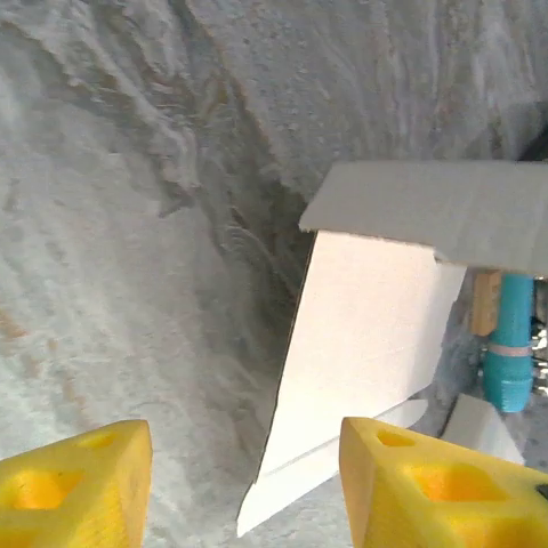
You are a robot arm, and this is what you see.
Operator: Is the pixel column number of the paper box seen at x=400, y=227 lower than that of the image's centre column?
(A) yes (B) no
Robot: B
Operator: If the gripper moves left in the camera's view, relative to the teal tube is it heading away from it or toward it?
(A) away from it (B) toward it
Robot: A
